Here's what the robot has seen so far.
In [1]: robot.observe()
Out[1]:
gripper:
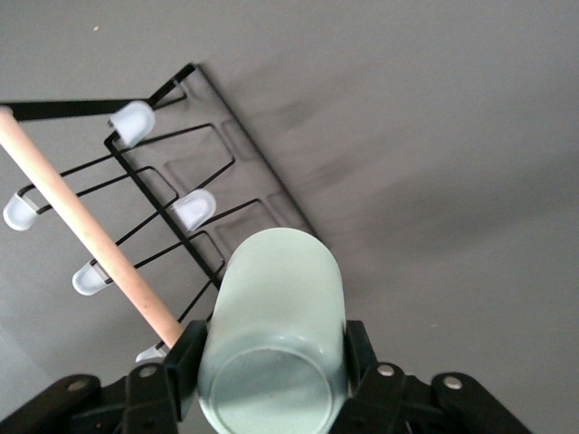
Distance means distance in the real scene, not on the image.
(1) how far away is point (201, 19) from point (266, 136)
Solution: Around 4.7 inches
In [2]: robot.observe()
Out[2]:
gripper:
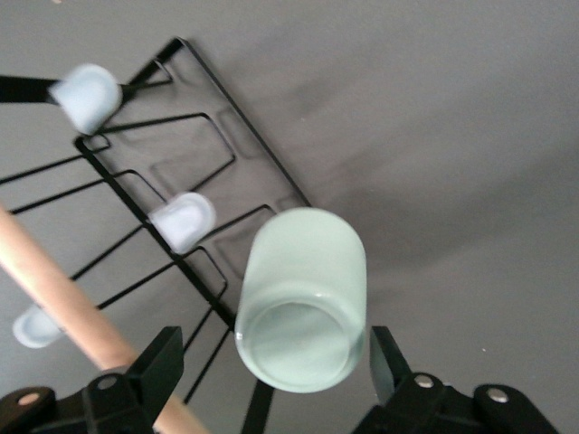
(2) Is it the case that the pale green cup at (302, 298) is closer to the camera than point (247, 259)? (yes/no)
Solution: Yes
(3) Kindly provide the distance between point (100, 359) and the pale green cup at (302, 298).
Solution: Around 3.4 inches
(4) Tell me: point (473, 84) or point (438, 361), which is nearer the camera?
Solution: Point (473, 84)
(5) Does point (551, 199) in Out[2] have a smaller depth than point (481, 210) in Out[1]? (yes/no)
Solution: Yes
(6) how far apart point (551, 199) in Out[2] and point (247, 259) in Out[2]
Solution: Around 10.0 inches
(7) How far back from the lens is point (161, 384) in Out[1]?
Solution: Around 4.3 inches
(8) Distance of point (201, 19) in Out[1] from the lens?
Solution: Around 12.6 inches
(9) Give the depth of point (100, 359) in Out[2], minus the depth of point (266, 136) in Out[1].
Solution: -8.1 inches
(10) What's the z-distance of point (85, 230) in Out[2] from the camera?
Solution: Around 12.8 inches
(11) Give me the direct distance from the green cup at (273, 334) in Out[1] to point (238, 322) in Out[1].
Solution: Around 0.6 inches
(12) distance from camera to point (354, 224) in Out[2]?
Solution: Around 11.7 inches
